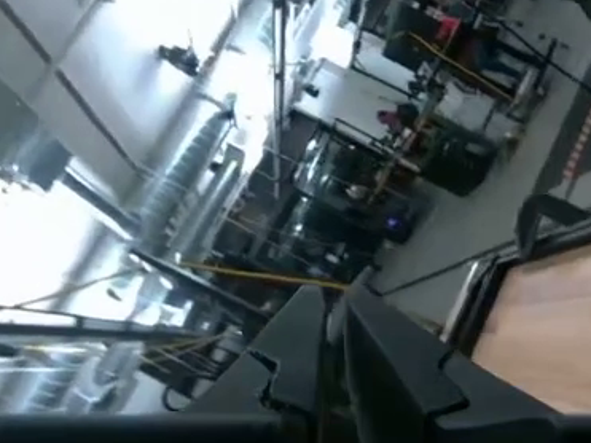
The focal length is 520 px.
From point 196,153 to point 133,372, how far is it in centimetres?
228.2

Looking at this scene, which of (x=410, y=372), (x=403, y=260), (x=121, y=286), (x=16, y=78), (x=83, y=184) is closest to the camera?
(x=410, y=372)

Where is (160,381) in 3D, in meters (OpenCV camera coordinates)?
(-1.388, 1.641, 5.266)

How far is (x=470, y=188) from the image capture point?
5.248 meters

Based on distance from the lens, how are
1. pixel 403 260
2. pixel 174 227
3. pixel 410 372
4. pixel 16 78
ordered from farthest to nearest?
pixel 403 260, pixel 174 227, pixel 16 78, pixel 410 372

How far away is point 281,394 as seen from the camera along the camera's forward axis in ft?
0.203

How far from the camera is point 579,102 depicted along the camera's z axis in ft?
12.289

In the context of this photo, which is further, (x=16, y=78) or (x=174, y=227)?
(x=174, y=227)

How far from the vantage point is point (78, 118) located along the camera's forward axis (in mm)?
3712

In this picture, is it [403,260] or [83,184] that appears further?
[403,260]

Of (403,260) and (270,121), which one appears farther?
(403,260)

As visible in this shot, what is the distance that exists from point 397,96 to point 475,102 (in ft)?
2.477

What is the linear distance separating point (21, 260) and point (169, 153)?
1.764m

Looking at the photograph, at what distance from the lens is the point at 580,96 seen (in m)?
3.789

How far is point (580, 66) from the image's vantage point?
416.2 centimetres

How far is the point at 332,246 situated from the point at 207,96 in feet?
6.321

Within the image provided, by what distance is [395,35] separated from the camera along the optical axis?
4.766 metres

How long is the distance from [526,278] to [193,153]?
14.915 ft

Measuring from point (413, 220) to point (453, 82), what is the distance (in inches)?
59.73

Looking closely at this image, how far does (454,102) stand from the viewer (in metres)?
5.042

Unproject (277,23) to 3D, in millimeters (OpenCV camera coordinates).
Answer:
(-166, -1868, 4840)

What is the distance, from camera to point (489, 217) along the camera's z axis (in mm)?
4437

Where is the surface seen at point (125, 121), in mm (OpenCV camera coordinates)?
(-1400, -816, 4207)
